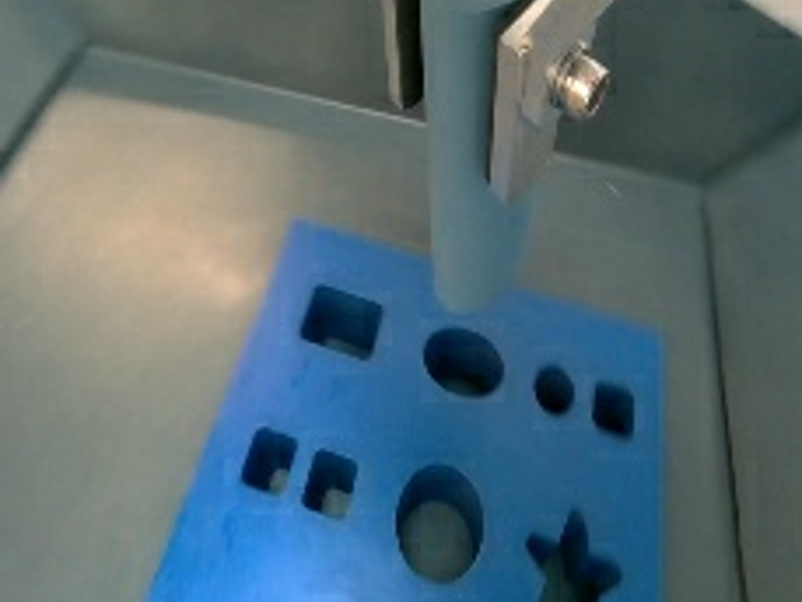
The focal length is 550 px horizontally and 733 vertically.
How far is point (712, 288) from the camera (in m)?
0.397
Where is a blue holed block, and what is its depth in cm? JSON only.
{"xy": [390, 484], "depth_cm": 27.3}
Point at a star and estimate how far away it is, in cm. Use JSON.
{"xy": [576, 586], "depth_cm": 27.6}
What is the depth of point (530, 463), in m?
0.282
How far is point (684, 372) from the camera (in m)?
0.365
